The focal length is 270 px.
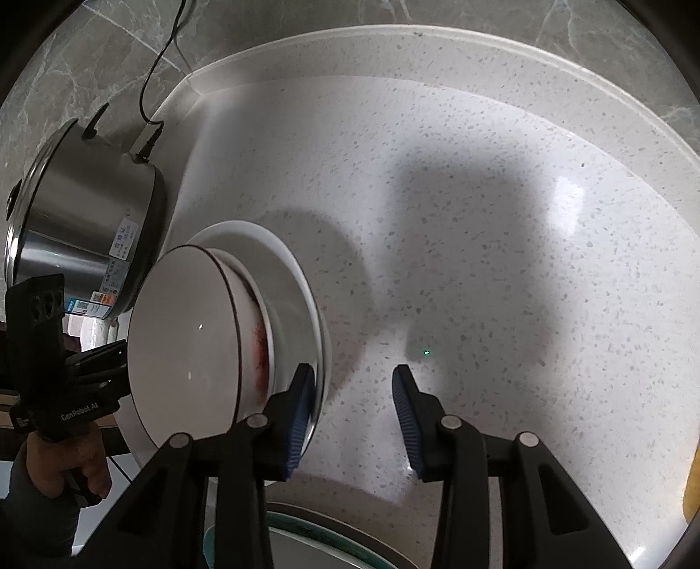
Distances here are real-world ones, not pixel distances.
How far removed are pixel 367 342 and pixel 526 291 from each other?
0.095 m

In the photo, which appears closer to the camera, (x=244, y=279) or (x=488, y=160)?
(x=244, y=279)

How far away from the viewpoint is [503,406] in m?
0.119

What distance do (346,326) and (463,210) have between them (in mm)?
99

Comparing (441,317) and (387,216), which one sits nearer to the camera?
(441,317)

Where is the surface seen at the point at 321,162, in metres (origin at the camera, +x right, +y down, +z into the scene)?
(-0.023, -0.111, 0.189)

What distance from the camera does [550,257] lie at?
0.120 m

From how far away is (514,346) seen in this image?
122mm

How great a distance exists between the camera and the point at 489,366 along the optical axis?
12.6 cm

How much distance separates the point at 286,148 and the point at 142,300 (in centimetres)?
17.4

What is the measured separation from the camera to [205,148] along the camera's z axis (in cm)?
27.0

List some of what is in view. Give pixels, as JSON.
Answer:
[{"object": "green-rimmed dish", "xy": [306, 534]}, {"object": "steel rice cooker", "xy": [83, 228]}]

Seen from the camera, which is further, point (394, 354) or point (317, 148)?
point (317, 148)

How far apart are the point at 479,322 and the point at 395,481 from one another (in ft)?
0.339

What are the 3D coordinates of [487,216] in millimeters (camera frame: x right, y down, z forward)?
(80, -51, 138)

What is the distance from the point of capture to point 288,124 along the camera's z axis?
0.215 metres

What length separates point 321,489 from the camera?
146 mm

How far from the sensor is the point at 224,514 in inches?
1.60
